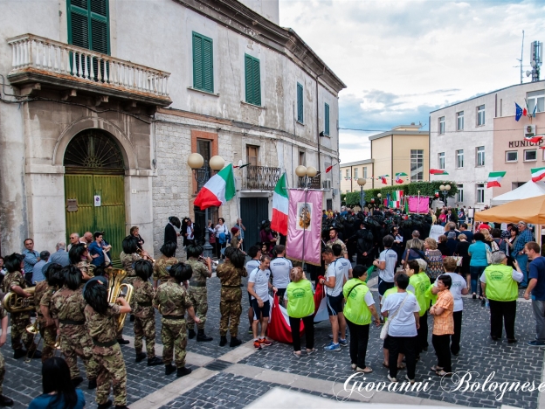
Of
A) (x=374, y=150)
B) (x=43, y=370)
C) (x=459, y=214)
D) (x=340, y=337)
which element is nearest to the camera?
(x=43, y=370)

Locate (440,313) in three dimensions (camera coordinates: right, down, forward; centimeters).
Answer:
(234, 151, 616)

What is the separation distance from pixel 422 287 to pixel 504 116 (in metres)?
30.5

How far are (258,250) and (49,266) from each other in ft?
10.9

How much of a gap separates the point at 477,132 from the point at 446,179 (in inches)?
208

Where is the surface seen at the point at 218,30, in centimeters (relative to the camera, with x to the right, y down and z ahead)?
(-208, -673, 1707)

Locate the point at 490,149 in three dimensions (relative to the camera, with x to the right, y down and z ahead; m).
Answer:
(16.51, -4.20, 33.53)

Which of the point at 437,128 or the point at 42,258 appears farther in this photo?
the point at 437,128

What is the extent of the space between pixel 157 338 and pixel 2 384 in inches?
110

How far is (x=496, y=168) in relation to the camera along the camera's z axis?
32.7 m

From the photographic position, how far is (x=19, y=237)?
11.0 m

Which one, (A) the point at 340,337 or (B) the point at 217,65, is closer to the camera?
(A) the point at 340,337

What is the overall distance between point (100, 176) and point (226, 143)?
5763mm

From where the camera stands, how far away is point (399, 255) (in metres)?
13.2

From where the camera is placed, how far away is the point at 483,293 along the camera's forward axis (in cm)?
1028

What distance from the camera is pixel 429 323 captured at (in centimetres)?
863

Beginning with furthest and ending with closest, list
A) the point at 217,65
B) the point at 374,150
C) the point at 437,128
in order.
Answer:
the point at 374,150 > the point at 437,128 > the point at 217,65

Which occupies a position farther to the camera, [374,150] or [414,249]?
[374,150]

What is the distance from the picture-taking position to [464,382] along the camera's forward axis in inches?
238

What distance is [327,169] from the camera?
25991 mm

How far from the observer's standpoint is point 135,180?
13.9 m

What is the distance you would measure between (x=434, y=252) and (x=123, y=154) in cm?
958

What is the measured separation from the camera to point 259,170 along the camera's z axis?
1939 cm
